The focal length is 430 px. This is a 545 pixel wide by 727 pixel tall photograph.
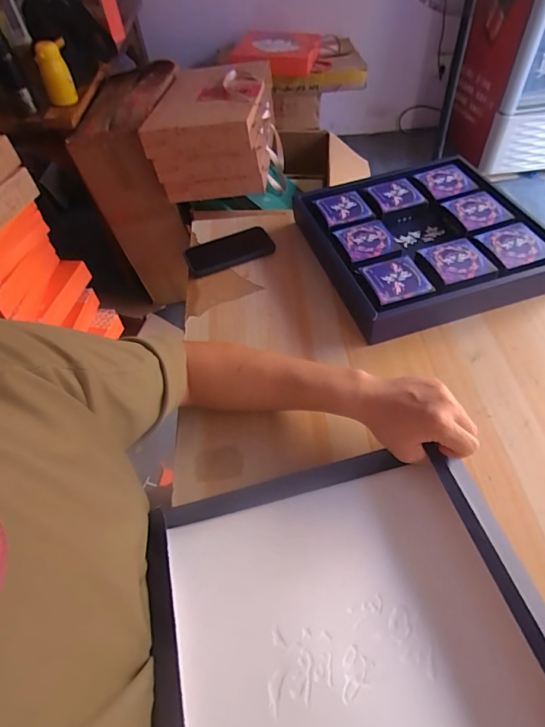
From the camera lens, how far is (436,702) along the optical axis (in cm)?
37.0

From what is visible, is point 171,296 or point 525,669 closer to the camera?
point 525,669

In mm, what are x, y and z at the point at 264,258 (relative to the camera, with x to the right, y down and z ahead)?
(-14, -189, 770)

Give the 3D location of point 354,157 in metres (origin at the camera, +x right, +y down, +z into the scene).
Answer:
(0.342, -0.856, 1.784)

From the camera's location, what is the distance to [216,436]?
0.55m

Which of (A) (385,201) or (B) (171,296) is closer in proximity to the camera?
(A) (385,201)

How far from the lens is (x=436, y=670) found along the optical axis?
38.4 centimetres

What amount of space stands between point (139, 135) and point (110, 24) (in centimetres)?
69.1

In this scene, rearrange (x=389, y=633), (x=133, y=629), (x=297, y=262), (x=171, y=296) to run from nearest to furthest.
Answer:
(x=133, y=629)
(x=389, y=633)
(x=297, y=262)
(x=171, y=296)

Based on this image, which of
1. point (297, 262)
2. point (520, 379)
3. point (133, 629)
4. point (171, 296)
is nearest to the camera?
point (133, 629)

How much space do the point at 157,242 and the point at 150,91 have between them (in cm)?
46.9

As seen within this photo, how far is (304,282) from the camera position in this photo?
721 mm

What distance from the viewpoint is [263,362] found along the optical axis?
0.52 m

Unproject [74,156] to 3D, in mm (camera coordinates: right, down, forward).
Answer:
(-600, -627, 1299)

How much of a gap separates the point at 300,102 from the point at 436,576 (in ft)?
7.23

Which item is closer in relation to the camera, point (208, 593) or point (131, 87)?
point (208, 593)

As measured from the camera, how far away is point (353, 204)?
774 mm

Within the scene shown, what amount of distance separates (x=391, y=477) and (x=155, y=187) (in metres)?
1.20

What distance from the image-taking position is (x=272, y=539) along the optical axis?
47.0cm

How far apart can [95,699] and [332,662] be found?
21.5 cm

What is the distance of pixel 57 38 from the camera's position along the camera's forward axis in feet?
3.83

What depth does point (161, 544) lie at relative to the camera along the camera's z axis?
17.23 inches

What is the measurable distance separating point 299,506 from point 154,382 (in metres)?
0.21
